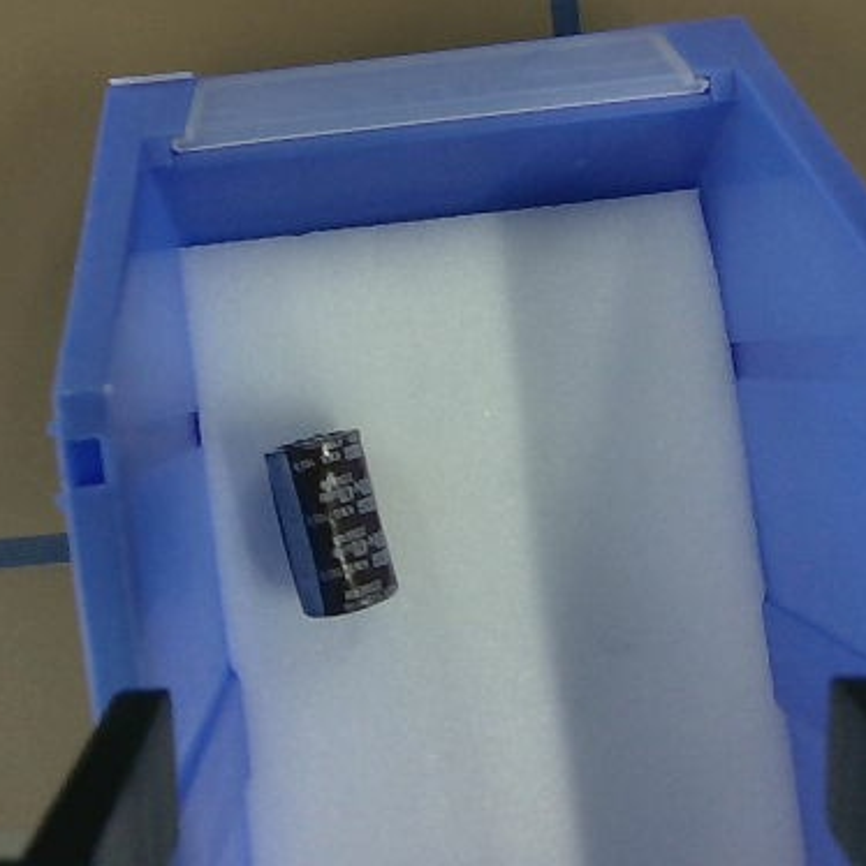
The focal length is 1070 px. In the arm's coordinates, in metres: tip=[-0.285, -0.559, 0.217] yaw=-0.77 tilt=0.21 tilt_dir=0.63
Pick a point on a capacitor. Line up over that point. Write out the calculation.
Capacitor: pixel (343, 570)
Where the gripper would land: (430, 549)
Gap right in the picture ≈ -0.029 m
Gap up in the picture ≈ -0.003 m
Picture right, in the arm's axes = (cos(yaw), sin(yaw)) = (cos(-0.77), sin(-0.77)) = (0.718, -0.696)
Picture up, in the arm's axes = (-sin(yaw), cos(yaw)) = (0.696, 0.718)
Move = gap right · picture right + gap up · picture up = -0.029 · (0.718, -0.696) + (-0.003) · (0.696, 0.718) = (-0.023, 0.018) m
New position = tip + move = (-0.285, -0.559) + (-0.023, 0.018) = (-0.308, -0.541) m
Length of the move = √((-0.023)² + 0.018²) = 0.029 m
Lined up already (within 0.02 m)? 0.029 ≥ 0.02, so no
